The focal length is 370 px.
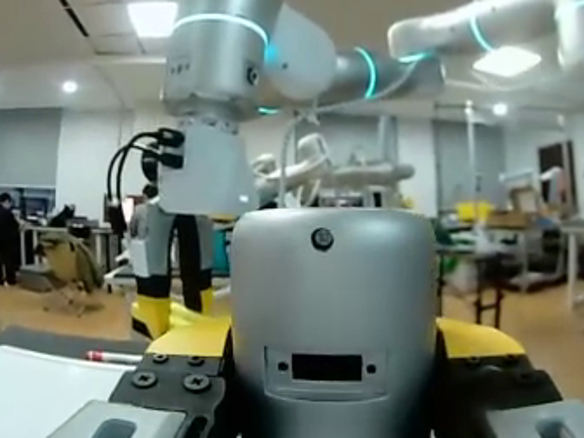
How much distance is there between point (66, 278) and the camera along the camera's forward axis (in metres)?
3.08

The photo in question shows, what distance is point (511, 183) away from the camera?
12.976 ft

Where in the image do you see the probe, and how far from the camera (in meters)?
[334,395], 0.073 meters

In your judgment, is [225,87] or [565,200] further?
[565,200]

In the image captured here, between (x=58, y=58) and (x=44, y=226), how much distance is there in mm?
2153

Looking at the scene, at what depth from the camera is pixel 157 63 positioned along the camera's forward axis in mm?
3490

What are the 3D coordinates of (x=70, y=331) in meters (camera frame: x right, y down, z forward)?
(-1.825, 0.971, 2.532)

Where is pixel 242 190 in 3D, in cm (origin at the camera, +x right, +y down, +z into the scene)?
(-4.2, -2.4, 31.1)

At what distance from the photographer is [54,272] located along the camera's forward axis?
121.18 inches

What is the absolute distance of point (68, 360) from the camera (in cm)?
42.5

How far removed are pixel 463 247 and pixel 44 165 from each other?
17.066ft

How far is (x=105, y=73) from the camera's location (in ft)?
11.88

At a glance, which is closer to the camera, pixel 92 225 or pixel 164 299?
pixel 164 299

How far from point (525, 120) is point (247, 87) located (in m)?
5.35

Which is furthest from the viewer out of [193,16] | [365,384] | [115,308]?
[115,308]

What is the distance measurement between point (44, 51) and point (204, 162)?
13.579 feet

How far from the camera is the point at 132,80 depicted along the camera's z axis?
12.693ft

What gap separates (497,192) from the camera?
14.148ft
